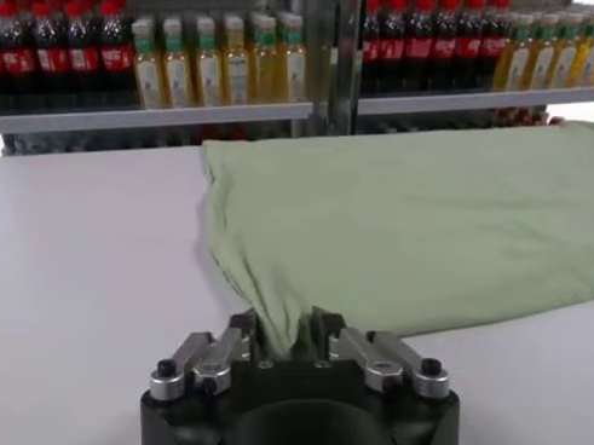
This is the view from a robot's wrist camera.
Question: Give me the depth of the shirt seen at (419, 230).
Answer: 0.34 metres

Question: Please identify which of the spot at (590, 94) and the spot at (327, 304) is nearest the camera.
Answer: the spot at (327, 304)

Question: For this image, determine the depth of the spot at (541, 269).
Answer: 0.29 metres

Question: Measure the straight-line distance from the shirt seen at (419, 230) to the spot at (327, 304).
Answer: 0.12 metres

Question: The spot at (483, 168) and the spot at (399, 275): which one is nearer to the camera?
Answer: the spot at (399, 275)

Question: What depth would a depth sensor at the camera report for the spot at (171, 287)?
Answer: 0.26 metres

